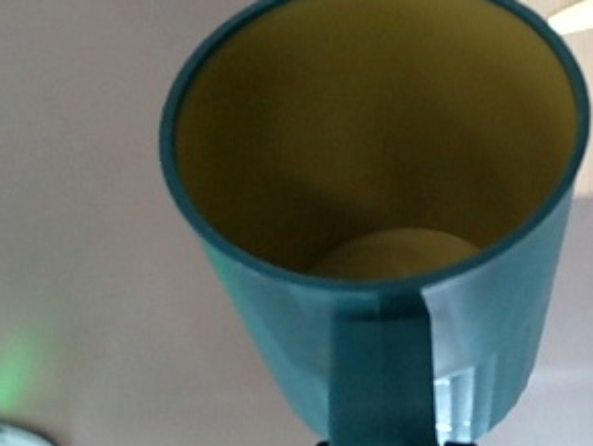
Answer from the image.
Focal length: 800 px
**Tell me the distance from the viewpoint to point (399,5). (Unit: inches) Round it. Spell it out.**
Seven inches.

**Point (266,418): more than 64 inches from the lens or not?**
No.

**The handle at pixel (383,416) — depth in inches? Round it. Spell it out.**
Five inches.

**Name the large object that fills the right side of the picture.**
It is a teal mug with a yellowish inside.

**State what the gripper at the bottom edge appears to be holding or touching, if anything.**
The mug's handle.

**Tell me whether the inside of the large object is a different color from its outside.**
Yes, it is.

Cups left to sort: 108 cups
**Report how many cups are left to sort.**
There are 108 cups left to sort.

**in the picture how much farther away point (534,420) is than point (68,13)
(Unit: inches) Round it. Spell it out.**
Twelve inches.

